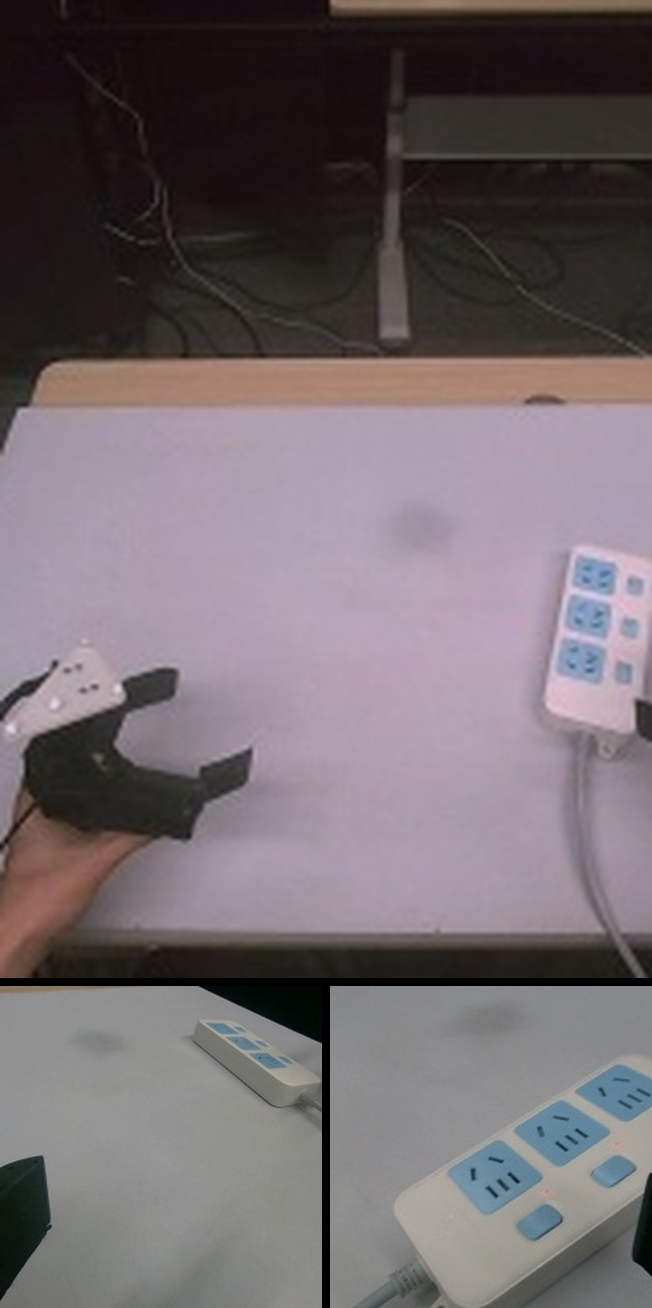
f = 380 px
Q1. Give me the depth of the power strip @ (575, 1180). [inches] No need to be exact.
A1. Approx. 7 inches

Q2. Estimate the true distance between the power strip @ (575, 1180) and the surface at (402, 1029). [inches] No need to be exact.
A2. Approx. 9 inches

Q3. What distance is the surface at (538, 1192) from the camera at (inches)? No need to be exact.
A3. Approx. 7 inches

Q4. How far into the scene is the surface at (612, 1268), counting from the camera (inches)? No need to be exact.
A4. Approx. 7 inches

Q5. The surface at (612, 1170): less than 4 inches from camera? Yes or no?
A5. No

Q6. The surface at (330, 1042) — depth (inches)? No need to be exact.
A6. Approx. 14 inches

